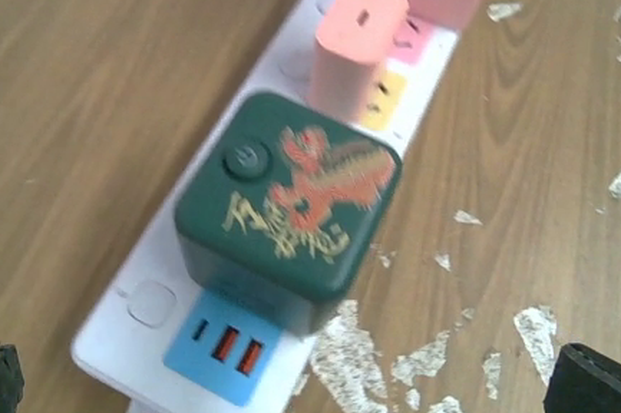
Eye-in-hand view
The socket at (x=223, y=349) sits 4.2 inches from the gripper's fingertips.
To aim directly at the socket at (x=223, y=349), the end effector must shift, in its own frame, down.
